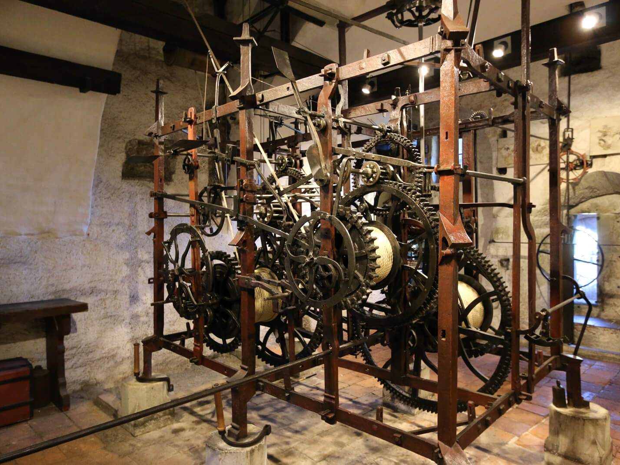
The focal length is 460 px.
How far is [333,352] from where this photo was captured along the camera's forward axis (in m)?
2.67

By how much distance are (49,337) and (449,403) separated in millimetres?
3858

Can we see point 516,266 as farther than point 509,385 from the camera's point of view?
No

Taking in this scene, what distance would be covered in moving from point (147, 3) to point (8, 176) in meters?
1.98

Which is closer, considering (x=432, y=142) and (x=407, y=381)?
(x=407, y=381)

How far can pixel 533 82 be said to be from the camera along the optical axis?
18.9 ft

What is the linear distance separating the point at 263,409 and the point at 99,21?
3872mm

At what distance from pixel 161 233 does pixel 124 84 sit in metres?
2.05

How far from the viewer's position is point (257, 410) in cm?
432

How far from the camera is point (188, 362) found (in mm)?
5514

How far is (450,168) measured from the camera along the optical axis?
2.05m

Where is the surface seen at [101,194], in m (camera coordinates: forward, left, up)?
(4.88, 2.21, 0.41)

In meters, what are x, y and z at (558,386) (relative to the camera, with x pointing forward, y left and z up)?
(3.29, -1.81, -1.13)

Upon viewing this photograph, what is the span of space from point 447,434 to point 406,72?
484 centimetres

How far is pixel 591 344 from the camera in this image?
5.58m

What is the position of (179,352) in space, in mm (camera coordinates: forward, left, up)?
(3804, 1082, -994)

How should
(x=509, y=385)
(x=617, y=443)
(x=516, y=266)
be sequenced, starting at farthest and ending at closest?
(x=509, y=385) → (x=617, y=443) → (x=516, y=266)

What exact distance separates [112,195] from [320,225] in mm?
3230

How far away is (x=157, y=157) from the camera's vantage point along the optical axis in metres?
3.80

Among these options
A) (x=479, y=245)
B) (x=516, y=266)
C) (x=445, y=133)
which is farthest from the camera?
(x=479, y=245)

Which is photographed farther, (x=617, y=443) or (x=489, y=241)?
(x=489, y=241)

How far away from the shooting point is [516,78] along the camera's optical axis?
5.97 metres

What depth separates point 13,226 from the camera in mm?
4272
